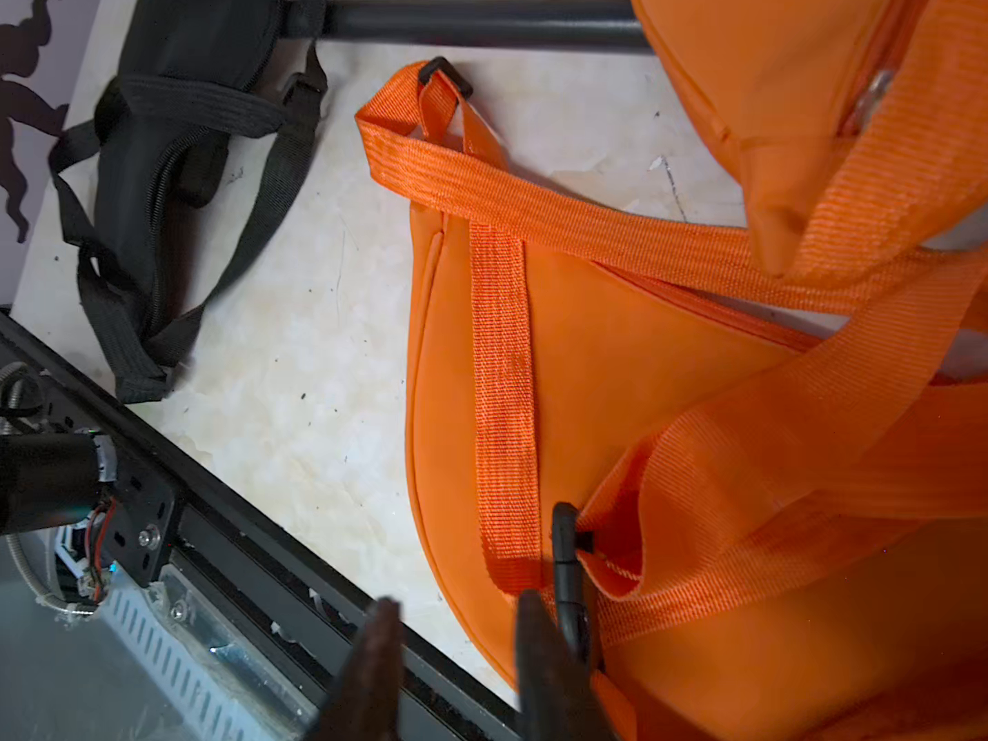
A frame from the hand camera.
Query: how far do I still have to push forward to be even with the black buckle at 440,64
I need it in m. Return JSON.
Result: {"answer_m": 0.21}
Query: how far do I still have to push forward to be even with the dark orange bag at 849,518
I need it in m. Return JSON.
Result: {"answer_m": 0.05}
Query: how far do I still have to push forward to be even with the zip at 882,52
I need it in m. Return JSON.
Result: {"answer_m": 0.05}
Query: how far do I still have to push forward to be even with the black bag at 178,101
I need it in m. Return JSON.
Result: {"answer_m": 0.26}
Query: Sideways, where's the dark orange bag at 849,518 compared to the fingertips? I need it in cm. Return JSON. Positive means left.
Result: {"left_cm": -13}
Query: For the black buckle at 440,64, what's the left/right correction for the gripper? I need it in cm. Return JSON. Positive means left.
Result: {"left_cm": 1}
